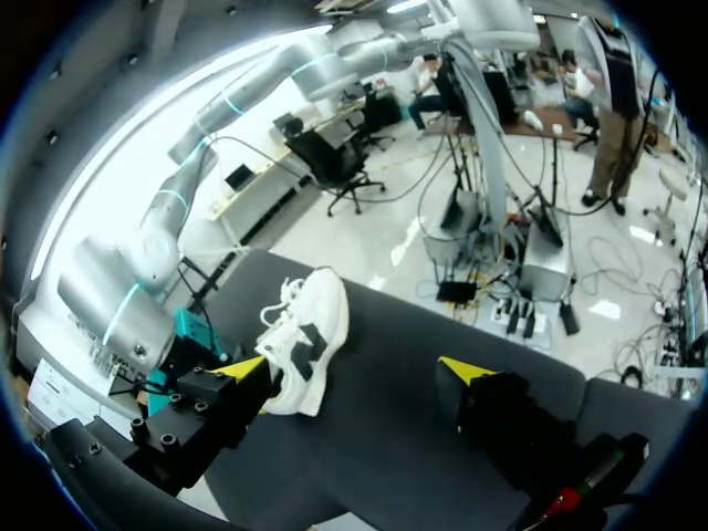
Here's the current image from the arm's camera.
depth order the point at 208,201 vs the sneaker at 304,344 - farther: the point at 208,201
distance from camera to the point at 292,96: 2.9m
the point at 315,165 camera distance: 1.9m
